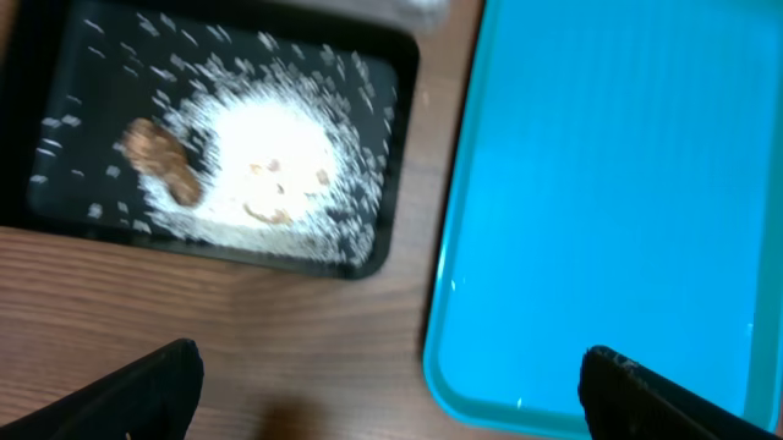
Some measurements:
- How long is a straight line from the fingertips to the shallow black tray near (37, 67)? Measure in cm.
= 33.4
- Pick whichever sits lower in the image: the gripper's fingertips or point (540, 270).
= the gripper's fingertips
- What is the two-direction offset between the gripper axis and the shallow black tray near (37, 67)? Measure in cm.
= left 24.6, up 4.7
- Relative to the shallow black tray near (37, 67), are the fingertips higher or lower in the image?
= lower
